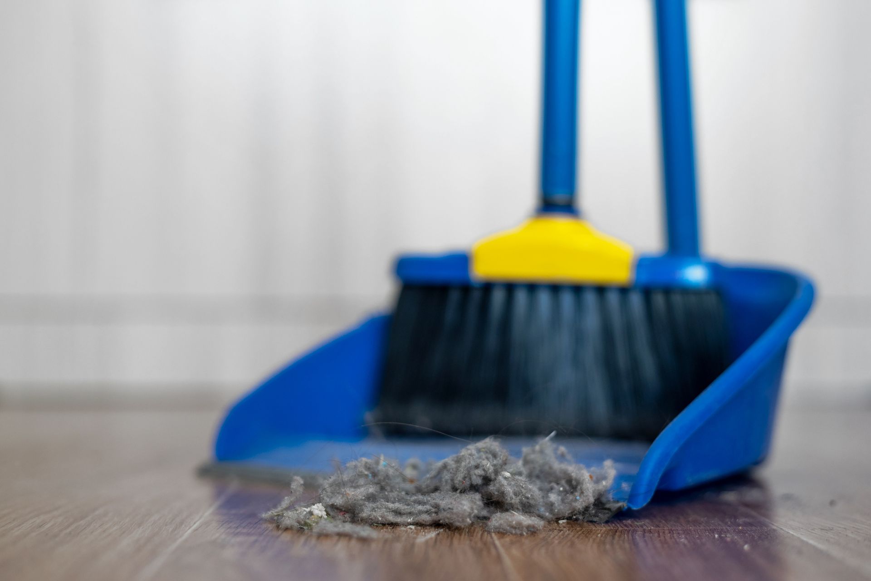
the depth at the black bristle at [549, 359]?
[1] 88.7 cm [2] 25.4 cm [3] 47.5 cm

1

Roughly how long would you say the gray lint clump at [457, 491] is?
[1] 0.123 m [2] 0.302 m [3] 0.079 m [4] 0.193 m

4

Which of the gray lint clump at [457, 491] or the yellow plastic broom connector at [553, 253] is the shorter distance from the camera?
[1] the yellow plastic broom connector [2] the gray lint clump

2

